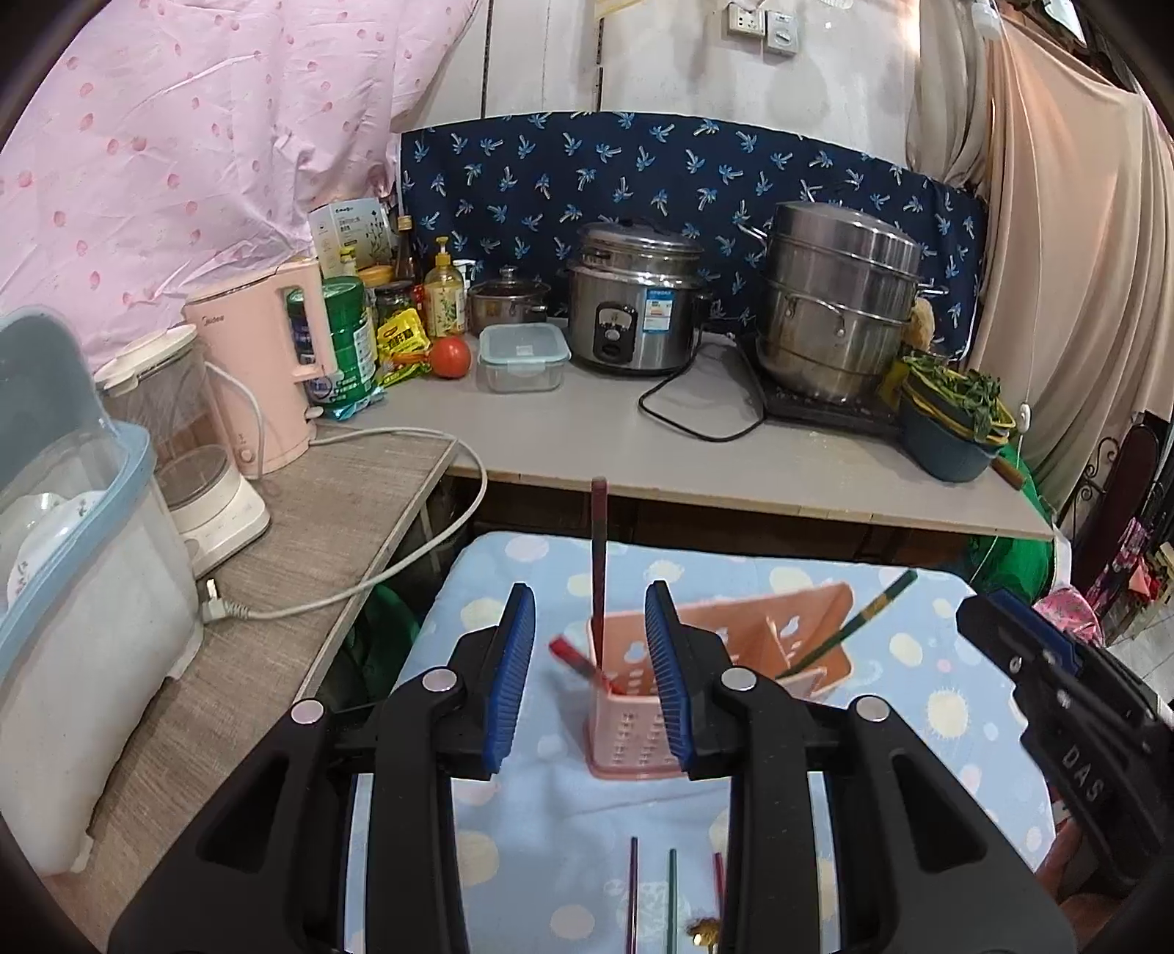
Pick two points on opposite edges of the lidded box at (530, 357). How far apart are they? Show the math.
Real size ≈ 15.3 cm
Endpoints: (475, 361), (570, 355)
Size in pixels = √((570 - 475)² + (361 - 355)²) = 95 px
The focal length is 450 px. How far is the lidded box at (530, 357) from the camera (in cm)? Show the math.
Distance = focal length · real size / size in pixels = 450 · 15.3 / 95 = 72.5 cm
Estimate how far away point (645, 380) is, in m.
0.805
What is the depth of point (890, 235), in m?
0.493
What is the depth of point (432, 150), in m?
0.817
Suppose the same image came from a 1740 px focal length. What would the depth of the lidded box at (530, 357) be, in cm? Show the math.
Distance = focal length · real size / size in pixels = 1740 · 15.3 / 95 = 280.2 cm
